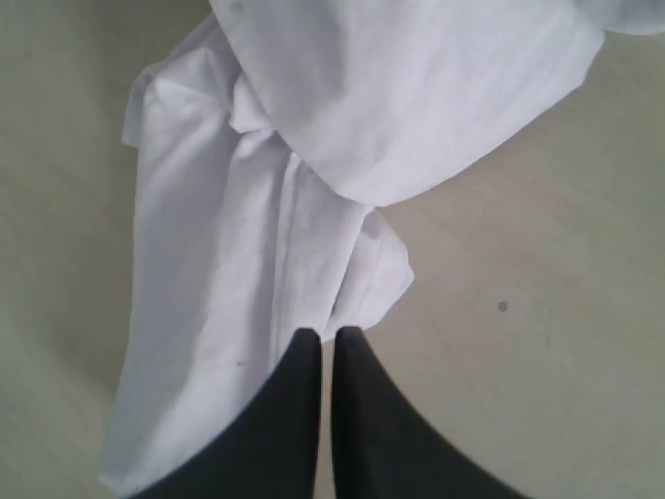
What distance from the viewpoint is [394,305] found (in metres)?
0.256

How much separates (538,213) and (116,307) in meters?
0.238

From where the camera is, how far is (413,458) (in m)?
0.068

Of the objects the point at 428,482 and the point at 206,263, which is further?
the point at 206,263

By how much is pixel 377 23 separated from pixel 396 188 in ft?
0.222

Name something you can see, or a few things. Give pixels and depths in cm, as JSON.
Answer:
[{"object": "shirt", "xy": [416, 94], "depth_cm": 18.0}]

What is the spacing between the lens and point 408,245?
0.252 metres

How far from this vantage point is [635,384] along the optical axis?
0.741 feet

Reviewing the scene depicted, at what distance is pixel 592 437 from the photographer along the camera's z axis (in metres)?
0.232

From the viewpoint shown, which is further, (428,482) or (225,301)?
(225,301)

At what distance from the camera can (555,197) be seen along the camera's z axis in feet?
0.757

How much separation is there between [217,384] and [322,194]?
9.8 centimetres

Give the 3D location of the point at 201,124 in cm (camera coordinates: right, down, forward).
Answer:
(-6.4, -5.1, 25.1)

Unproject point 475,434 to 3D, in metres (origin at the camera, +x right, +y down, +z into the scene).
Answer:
(0.069, 0.099, 0.248)

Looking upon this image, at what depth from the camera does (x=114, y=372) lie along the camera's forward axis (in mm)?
308

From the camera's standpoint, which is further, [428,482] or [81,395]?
[81,395]

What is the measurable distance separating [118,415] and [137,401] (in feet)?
0.061

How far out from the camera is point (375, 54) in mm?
174
